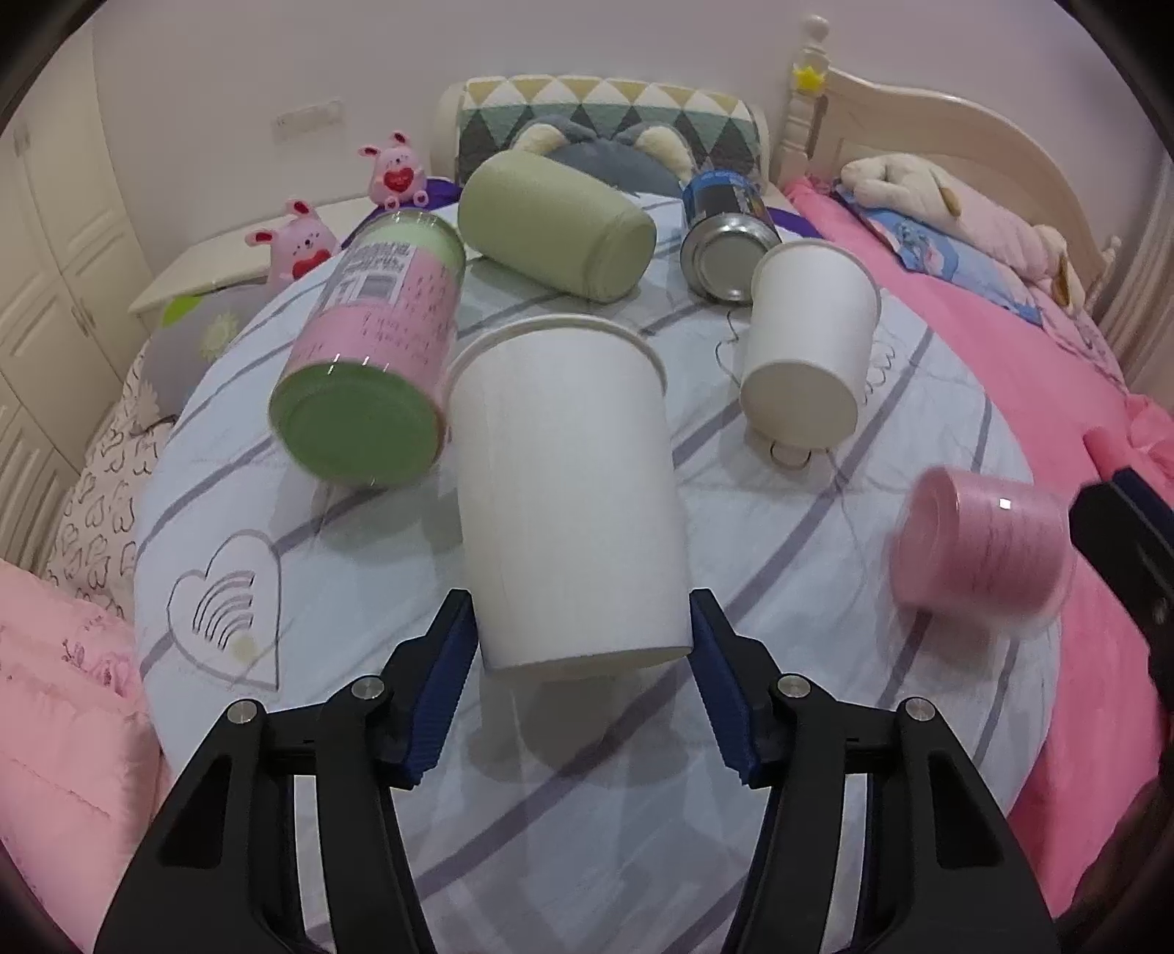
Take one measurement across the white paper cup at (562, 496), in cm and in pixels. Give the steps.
Real size: about 5.4 cm
Edges: (459, 509), (675, 483)
Apparent size = sqrt((675 - 459)^2 + (509 - 483)^2) = 218 px
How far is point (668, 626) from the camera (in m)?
0.094
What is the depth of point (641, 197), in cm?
35.2
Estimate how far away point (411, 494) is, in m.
0.161
